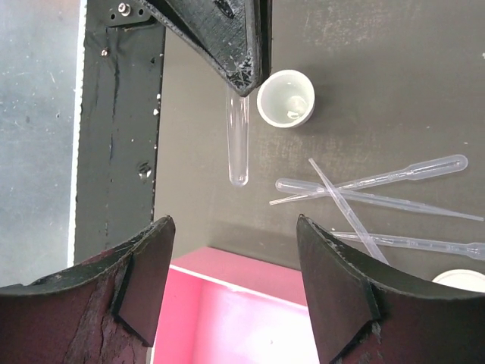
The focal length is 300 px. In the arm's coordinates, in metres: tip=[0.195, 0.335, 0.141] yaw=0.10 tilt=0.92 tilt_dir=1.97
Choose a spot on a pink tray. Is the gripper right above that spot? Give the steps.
Pink tray: at (235, 309)
Where the gripper would land: (288, 205)
Error right in the image ~ -0.052 m
Error up in the image ~ -0.103 m
Image right, in the arm's axes = (cos(yaw), sin(yaw)) = (cos(0.10), sin(0.10)) = (0.995, 0.100)
Image up, in the arm's axes = (-sin(yaw), cos(yaw)) = (-0.100, 0.995)
Move = error right * image right + error up * image up = -0.052 * (0.995, 0.100) + (-0.103) * (-0.100, 0.995) = (-0.041, -0.108) m
New position = tip + move = (0.195, 0.335) + (-0.041, -0.108) = (0.154, 0.227) m
Distance to move = sqrt((-0.041)**2 + (-0.108)**2) = 0.116 m
Lined up (within 0.02 m)? 0.116 >= 0.02, so no
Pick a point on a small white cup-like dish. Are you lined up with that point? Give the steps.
Small white cup-like dish: at (286, 94)
Where the gripper would land: (288, 205)
Error right in the image ~ 0.003 m
Error up in the image ~ 0.095 m
Image right, in the arm's axes = (cos(yaw), sin(yaw)) = (cos(0.10), sin(0.10)) = (0.995, 0.100)
Image up, in the arm's axes = (-sin(yaw), cos(yaw)) = (-0.100, 0.995)
Move = error right * image right + error up * image up = 0.003 * (0.995, 0.100) + 0.095 * (-0.100, 0.995) = (-0.007, 0.095) m
New position = tip + move = (0.195, 0.335) + (-0.007, 0.095) = (0.188, 0.430) m
Distance to move = sqrt((-0.007)**2 + 0.095**2) = 0.095 m
Lined up (within 0.02 m)? 0.095 >= 0.02, so no
